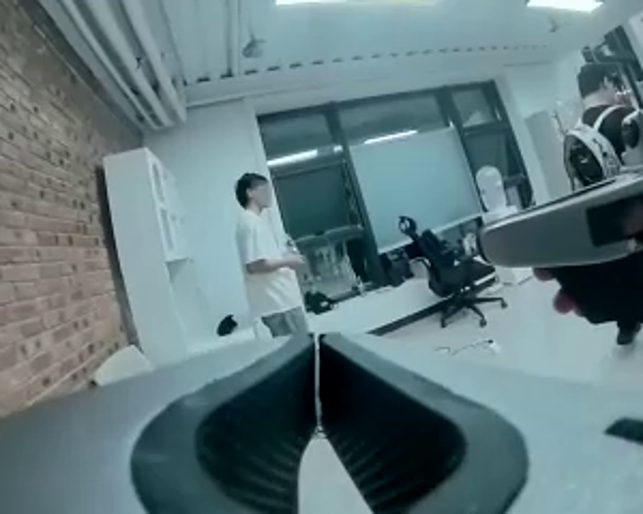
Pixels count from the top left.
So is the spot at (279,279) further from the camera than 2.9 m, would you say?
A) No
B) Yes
A

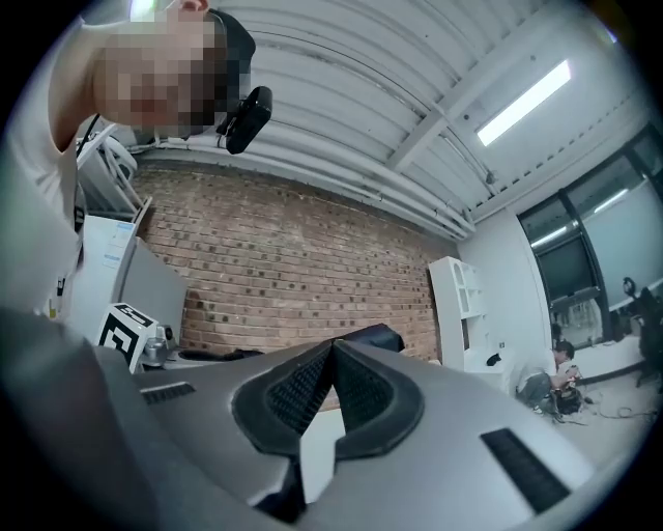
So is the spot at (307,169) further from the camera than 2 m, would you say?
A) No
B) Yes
A

